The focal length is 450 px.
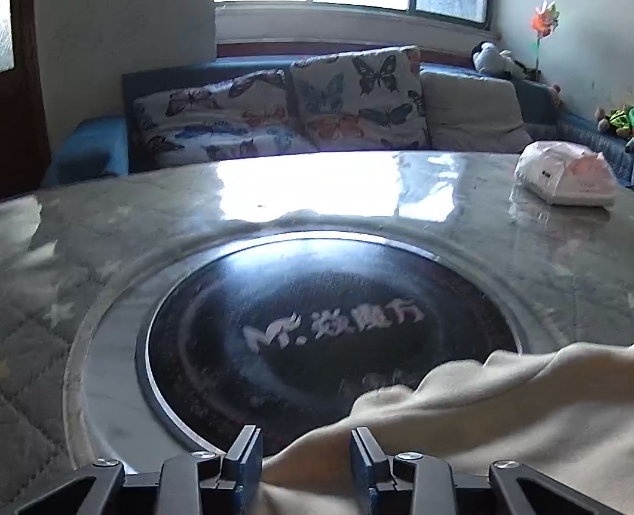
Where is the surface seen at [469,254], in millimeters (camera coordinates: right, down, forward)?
(126, -5, 356)

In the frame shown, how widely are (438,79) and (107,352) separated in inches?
82.71

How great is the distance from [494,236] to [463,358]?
18.1 cm

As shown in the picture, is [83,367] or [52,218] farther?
[52,218]

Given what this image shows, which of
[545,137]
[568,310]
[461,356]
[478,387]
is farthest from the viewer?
[545,137]

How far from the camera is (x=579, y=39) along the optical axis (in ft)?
7.091

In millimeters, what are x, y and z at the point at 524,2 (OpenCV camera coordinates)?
(1424, -1844, 2497)

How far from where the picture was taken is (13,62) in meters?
1.653

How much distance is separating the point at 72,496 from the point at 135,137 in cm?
173.1

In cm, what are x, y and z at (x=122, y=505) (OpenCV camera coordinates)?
(-4.4, 5.3, 8.1)

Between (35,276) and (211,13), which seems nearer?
(35,276)

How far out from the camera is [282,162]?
54.8 centimetres

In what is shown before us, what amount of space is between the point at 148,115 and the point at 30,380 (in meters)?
1.599

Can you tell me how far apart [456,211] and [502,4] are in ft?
10.393

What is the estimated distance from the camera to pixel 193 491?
7.9 centimetres

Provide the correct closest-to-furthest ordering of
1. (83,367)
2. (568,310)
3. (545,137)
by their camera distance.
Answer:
1. (83,367)
2. (568,310)
3. (545,137)

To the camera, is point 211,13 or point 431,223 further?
point 211,13

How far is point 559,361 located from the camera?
0.200m

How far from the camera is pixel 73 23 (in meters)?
1.496

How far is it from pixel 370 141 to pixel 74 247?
164.5cm

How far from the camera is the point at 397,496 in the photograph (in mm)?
93

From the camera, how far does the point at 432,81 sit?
1984 mm

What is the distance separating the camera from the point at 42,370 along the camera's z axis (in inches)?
8.58
